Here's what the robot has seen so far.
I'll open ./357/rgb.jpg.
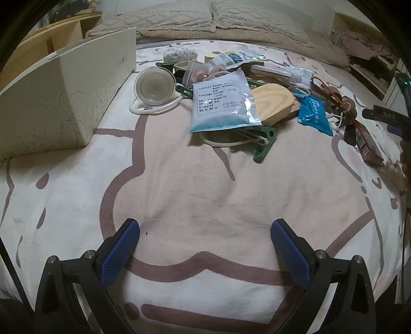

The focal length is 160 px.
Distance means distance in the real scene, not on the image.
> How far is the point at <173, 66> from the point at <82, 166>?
Around 236 mm.
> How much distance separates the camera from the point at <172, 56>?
Depth: 258 mm.
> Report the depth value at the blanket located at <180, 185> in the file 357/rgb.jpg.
That's 119 mm.
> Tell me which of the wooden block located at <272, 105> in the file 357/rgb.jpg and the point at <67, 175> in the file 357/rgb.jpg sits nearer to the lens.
the point at <67, 175> in the file 357/rgb.jpg
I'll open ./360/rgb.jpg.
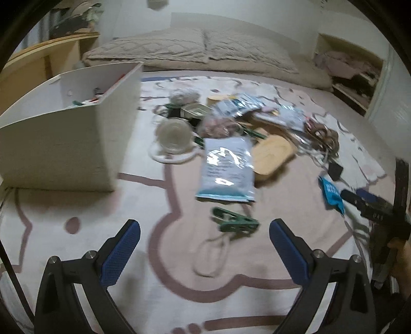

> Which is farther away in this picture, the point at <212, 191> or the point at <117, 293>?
The point at <212, 191>, I'd say.
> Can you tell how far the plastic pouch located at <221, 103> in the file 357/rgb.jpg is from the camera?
Maybe 147 mm.
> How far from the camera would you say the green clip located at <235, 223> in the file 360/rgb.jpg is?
Looks like 147 mm.
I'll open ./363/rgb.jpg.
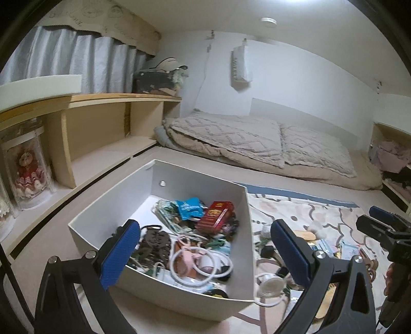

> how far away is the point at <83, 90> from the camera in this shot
533 mm.
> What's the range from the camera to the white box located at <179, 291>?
About 137 mm from the camera.
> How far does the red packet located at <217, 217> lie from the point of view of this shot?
Depth: 335 mm.
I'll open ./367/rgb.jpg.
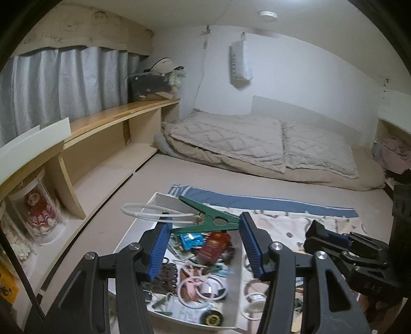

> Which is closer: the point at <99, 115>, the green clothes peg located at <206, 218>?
Going with the green clothes peg located at <206, 218>.
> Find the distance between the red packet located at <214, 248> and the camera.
It's about 369 mm away.
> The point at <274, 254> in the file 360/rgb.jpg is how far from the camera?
136 mm, roughly.
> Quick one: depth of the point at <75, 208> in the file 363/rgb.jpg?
Maybe 342 mm.
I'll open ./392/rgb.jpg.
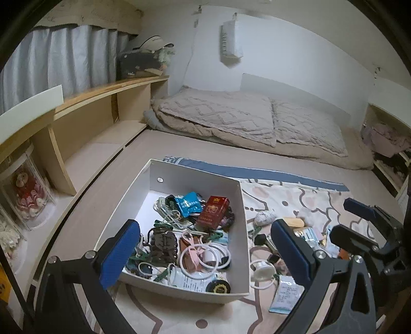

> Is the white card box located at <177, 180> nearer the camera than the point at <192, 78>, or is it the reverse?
The nearer one is the white card box located at <177, 180>.
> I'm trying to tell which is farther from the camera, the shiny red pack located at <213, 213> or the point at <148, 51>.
I think the point at <148, 51>.
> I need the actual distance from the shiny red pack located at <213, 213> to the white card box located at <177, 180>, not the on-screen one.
They're about 146 mm apart.
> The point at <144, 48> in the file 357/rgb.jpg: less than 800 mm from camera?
Yep.
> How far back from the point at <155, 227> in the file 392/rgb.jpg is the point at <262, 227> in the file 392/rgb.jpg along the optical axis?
85 mm, approximately.
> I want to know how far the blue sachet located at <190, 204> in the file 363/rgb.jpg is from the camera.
390 mm.
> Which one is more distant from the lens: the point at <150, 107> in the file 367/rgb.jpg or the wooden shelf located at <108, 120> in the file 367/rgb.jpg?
the point at <150, 107> in the file 367/rgb.jpg
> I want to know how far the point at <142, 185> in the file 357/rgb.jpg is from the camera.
About 116 mm from the camera.
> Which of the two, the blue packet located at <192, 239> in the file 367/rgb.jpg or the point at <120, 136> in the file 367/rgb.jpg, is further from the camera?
Probably the point at <120, 136> in the file 367/rgb.jpg.
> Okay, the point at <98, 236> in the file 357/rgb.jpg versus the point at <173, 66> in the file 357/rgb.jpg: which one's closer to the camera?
The point at <98, 236> in the file 357/rgb.jpg is nearer.
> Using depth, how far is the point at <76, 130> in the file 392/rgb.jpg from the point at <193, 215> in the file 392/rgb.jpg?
They're about 690 mm apart.
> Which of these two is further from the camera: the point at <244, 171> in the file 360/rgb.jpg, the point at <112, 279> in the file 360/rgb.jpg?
The more distant is the point at <244, 171> in the file 360/rgb.jpg.
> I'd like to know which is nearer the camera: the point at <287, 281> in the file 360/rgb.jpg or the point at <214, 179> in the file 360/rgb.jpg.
The point at <287, 281> in the file 360/rgb.jpg, I think.
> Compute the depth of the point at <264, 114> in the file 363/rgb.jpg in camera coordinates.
I'd say 1100 mm.
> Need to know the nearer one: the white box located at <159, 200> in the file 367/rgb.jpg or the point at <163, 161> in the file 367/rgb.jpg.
Going with the white box located at <159, 200> in the file 367/rgb.jpg.
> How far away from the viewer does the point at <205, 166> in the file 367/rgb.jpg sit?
Roughly 882 mm from the viewpoint.
